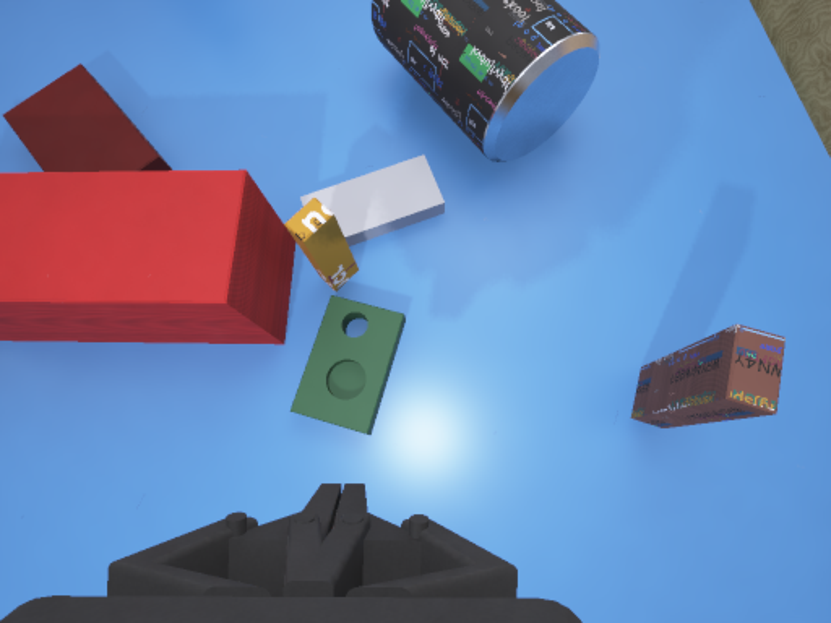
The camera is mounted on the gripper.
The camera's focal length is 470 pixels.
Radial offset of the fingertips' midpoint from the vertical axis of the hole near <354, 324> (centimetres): 8
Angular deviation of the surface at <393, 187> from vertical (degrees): 90
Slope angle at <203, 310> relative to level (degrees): 89
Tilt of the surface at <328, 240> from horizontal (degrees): 90
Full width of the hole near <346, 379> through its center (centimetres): 2
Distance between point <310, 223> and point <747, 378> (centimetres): 17
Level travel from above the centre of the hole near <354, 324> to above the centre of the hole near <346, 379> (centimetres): 3
